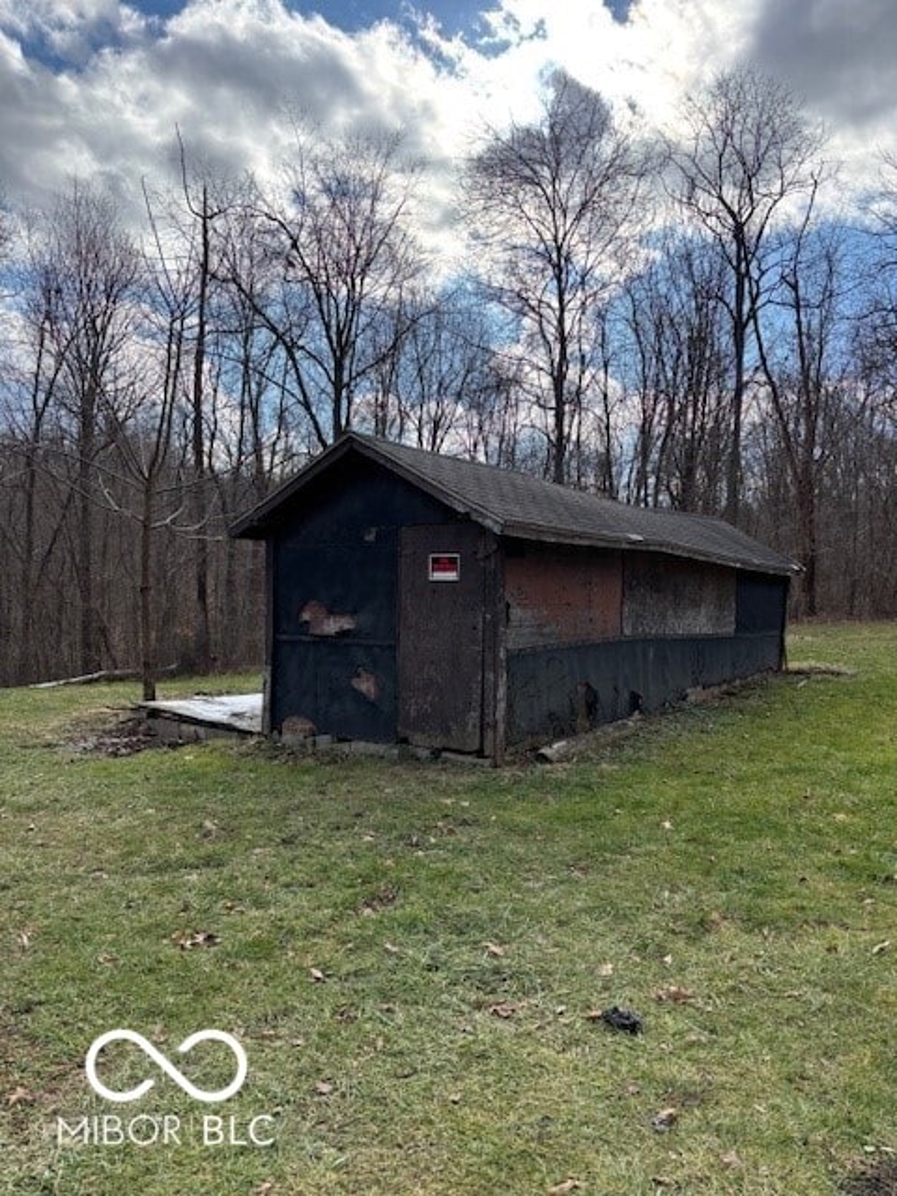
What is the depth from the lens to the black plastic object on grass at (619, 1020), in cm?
306.2
